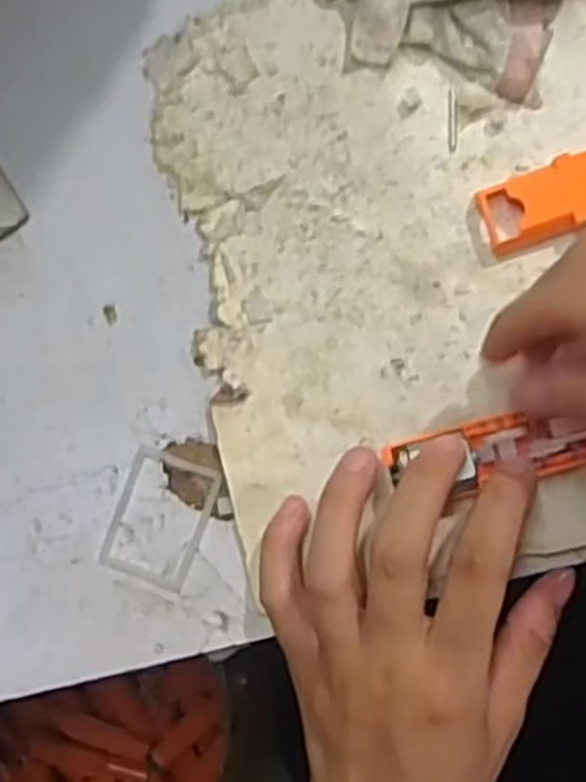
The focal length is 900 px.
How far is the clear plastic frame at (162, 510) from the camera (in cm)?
32.1
